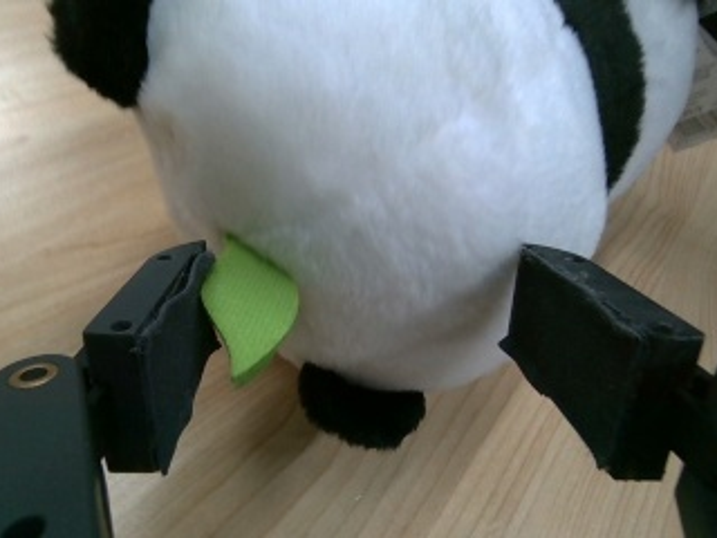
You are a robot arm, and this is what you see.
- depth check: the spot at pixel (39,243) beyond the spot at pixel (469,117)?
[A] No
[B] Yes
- B
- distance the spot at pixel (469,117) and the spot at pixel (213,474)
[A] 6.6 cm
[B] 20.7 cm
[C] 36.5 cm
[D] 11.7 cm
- D
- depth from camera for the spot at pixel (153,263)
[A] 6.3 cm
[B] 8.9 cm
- B
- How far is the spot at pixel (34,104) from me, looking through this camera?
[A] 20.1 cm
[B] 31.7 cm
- A
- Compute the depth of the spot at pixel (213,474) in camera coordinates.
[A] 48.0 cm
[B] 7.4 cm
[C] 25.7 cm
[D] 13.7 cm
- D
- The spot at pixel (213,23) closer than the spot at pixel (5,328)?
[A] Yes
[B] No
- A
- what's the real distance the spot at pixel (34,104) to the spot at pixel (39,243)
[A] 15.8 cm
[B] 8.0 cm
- B
